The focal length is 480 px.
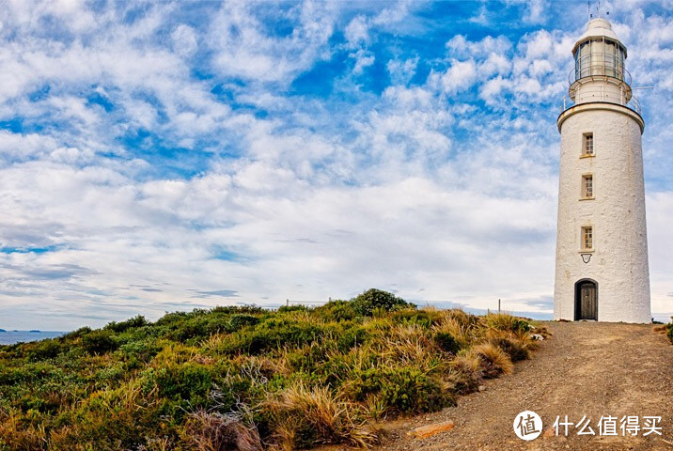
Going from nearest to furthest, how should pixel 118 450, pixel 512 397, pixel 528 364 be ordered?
pixel 118 450 → pixel 512 397 → pixel 528 364

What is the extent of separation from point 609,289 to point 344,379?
15448 millimetres

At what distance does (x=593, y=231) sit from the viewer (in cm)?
1978

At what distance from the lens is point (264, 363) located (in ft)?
29.8

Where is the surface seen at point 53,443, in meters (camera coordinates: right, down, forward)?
(-3.88, 2.98, 6.61)

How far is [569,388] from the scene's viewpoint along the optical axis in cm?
804

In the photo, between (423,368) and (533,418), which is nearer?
(533,418)

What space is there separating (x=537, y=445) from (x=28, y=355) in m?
12.0

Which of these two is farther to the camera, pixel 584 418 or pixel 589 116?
pixel 589 116

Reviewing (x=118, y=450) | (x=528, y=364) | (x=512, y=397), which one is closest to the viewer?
(x=118, y=450)

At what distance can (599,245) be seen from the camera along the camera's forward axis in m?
19.5

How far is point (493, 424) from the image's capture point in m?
6.79

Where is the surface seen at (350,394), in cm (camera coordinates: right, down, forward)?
(21, 264, 755)

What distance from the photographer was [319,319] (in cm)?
1244

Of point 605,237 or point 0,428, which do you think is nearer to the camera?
point 0,428

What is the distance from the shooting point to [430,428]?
671 centimetres

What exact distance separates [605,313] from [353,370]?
15174mm

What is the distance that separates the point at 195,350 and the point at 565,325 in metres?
11.7

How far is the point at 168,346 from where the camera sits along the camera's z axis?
11062 mm

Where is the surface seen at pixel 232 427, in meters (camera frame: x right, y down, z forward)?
(-1.39, 2.70, 6.46)

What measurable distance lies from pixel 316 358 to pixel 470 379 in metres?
2.81

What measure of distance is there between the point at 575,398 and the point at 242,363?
5.73 meters

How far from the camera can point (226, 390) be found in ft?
24.4
